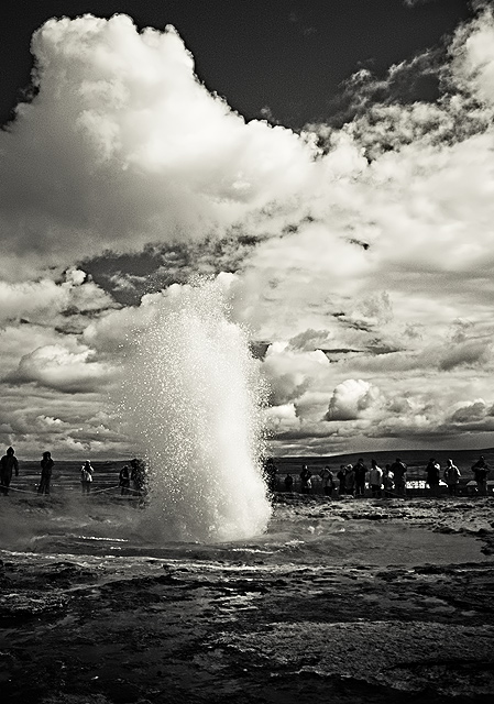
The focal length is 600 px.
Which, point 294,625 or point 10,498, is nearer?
point 294,625

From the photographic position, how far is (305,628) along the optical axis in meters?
6.14

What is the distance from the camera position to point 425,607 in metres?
6.97

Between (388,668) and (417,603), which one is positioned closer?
(388,668)

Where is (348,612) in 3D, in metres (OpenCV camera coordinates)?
(1.15, 2.96, 6.82)

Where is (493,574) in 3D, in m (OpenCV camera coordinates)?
(3.72, 3.36, 9.05)

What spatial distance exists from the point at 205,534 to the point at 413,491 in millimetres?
17427

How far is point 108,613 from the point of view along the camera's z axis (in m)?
6.89

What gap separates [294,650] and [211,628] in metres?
1.14

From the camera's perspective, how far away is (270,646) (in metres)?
5.59

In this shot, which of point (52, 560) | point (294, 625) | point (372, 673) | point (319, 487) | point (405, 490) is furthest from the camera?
point (319, 487)

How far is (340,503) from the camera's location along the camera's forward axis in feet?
83.1

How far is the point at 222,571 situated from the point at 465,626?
14.6 feet

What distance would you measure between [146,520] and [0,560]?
17.9 feet

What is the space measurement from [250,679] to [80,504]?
60.8 feet

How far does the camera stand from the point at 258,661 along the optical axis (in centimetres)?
516

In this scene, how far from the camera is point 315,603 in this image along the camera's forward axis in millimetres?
7293

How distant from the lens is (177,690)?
15.0ft

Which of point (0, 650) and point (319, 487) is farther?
point (319, 487)

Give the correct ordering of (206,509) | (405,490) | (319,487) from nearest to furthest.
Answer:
(206,509) → (405,490) → (319,487)

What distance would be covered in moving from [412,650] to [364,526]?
1170 centimetres

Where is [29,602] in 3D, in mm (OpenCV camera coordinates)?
(-2676, 3074, 7371)

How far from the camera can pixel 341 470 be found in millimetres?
31156
